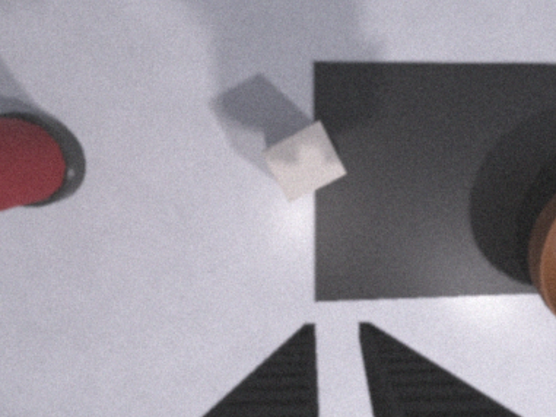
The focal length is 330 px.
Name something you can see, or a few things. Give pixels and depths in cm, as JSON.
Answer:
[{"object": "block", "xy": [304, 162], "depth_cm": 28.2}]

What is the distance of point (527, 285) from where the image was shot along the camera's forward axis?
0.359m

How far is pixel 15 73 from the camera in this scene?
336mm

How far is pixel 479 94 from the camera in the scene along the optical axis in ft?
1.032

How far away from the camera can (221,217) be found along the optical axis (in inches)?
14.15

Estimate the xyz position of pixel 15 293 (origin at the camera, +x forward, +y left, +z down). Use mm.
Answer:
(389, 280, 93)

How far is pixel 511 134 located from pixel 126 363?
50.2 centimetres

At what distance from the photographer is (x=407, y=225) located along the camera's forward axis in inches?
13.75

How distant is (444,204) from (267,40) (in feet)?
0.819

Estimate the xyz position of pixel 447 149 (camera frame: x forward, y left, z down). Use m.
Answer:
(0.329, -0.180, -0.062)

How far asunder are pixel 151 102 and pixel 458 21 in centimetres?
31.2

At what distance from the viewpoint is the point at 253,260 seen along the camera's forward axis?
369 mm

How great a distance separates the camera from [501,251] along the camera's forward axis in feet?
1.151

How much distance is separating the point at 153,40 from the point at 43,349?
36.1 centimetres

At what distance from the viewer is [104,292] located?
1.263 feet
